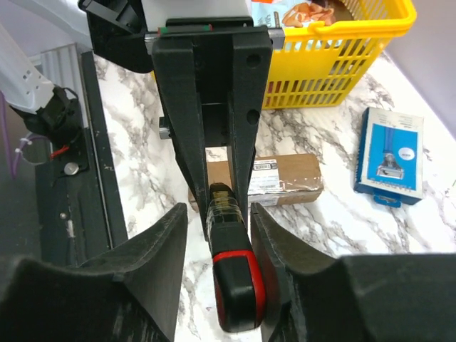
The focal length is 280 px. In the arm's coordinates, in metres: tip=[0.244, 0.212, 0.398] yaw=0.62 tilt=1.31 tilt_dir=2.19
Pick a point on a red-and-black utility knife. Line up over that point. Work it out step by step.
Red-and-black utility knife: at (238, 278)
Going straight down, the gripper lands at: (218, 209)
Offset right in the image ≈ 0.008 m
Offset up in the image ≈ -0.038 m
Image right, in the arm's axes = (cos(yaw), sin(yaw)) = (cos(0.62), sin(0.62)) = (0.814, 0.581)
Image up, in the arm's axes = (-sin(yaw), cos(yaw)) = (-0.581, 0.814)
Move = offset right × image right + offset up × image up = 0.008 × (0.814, 0.581) + (-0.038) × (-0.581, 0.814) = (0.029, -0.026) m
Target = tip + move = (0.244, 0.212) + (0.029, -0.026) = (0.273, 0.186) m
Length of the move = √(0.029² + (-0.026)²) = 0.039 m
Lined up to begin with (within 0.02 m)? 0.039 ≥ 0.02, so no
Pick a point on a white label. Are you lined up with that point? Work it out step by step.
White label: at (265, 181)
Going straight down, the gripper lands at: (218, 209)
Offset right in the image ≈ 0.063 m
Offset up in the image ≈ 0.149 m
Image right, in the arm's axes = (cos(yaw), sin(yaw)) = (cos(0.62), sin(0.62)) = (0.814, 0.581)
Image up, in the arm's axes = (-sin(yaw), cos(yaw)) = (-0.581, 0.814)
Move = offset right × image right + offset up × image up = 0.063 × (0.814, 0.581) + 0.149 × (-0.581, 0.814) = (-0.035, 0.158) m
Target = tip + move = (0.244, 0.212) + (-0.035, 0.158) = (0.209, 0.370) m
Length of the move = √((-0.035)² + 0.158²) = 0.162 m
Lined up (within 0.02 m)? 0.162 ≥ 0.02, so no
